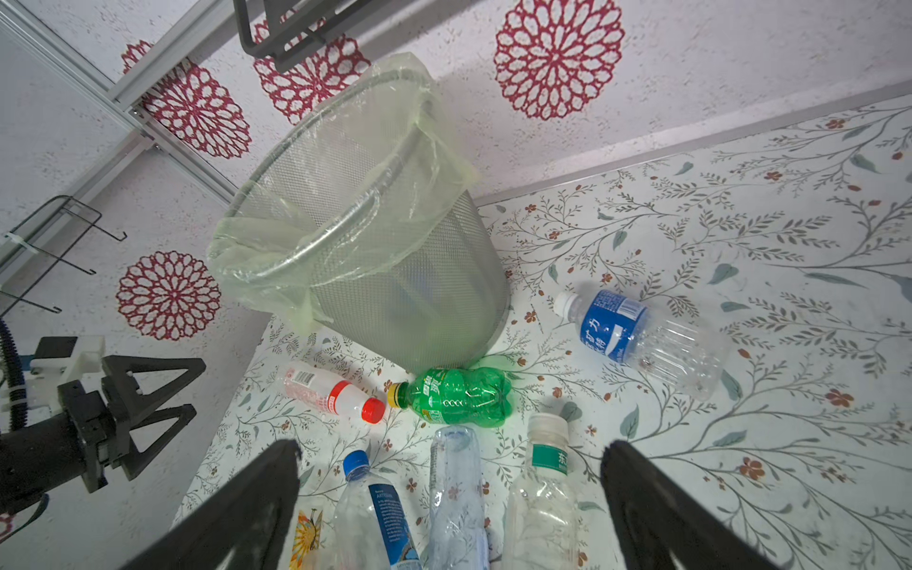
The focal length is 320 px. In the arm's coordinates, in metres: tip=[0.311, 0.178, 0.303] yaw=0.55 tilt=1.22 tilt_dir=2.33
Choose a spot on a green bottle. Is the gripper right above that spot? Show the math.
Green bottle: pixel (454, 395)
Where the gripper would land: (608, 533)
Gap right in the image ≈ -0.126 m
Gap up in the image ≈ 0.122 m
Image right, in the arm's axes = (cos(yaw), sin(yaw)) = (cos(0.55), sin(0.55)) = (0.853, 0.523)
Image up, in the arm's axes = (-sin(yaw), cos(yaw)) = (-0.523, 0.853)
Move = gap right × image right + gap up × image up = -0.126 × (0.853, 0.523) + 0.122 × (-0.523, 0.853) = (-0.171, 0.038) m
New position = tip + move = (0.311, 0.178) + (-0.171, 0.038) = (0.140, 0.216) m
Length of the move = √((-0.171)² + 0.038²) = 0.175 m
Lined up (within 0.02 m)? 0.175 ≥ 0.02, so no
